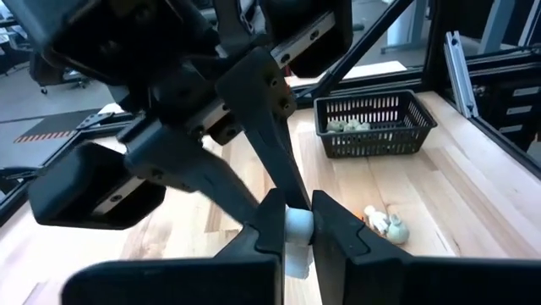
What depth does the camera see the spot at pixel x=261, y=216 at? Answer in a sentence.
By my estimate, the spot at pixel x=261, y=216 is 3.2 inches from the camera.

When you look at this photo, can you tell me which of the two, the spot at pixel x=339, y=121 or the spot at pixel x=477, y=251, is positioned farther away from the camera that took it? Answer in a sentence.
From the camera's viewpoint, the farther of the spot at pixel x=339, y=121 and the spot at pixel x=477, y=251 is the spot at pixel x=339, y=121.

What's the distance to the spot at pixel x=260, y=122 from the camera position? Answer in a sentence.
Along the camera's viewing axis, the spot at pixel x=260, y=122 is 4.9 inches out.

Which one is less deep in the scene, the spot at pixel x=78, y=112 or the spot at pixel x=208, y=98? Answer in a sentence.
When the spot at pixel x=78, y=112 and the spot at pixel x=208, y=98 are compared by distance to the camera, the closer is the spot at pixel x=208, y=98.

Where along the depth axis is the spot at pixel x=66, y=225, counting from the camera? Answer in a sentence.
The depth of the spot at pixel x=66, y=225 is 5.3 inches.

